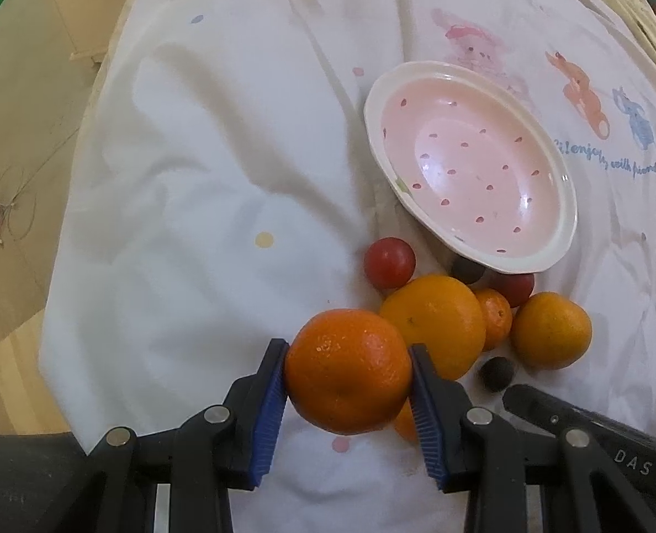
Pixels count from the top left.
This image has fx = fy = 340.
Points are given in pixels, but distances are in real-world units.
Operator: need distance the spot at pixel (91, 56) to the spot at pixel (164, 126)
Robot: 813 millimeters
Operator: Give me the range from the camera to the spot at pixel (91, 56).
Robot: 600 millimeters
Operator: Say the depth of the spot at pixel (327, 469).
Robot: 165 millimeters
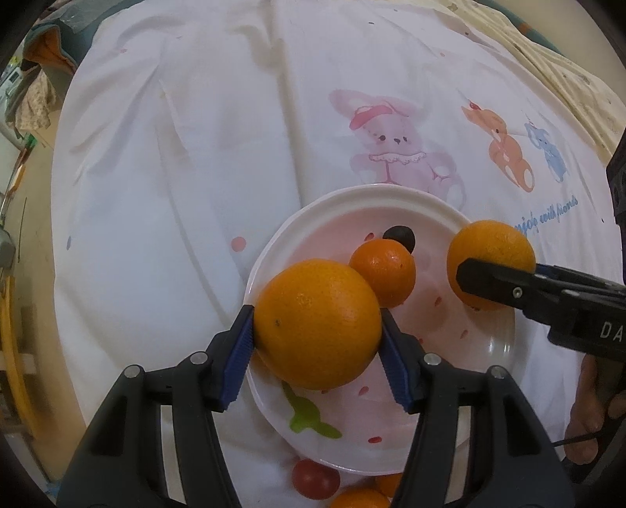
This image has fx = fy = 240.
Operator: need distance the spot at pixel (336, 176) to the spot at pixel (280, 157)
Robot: 45 millimeters
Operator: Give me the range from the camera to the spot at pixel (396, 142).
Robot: 197 millimeters
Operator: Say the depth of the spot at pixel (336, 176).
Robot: 179 millimeters
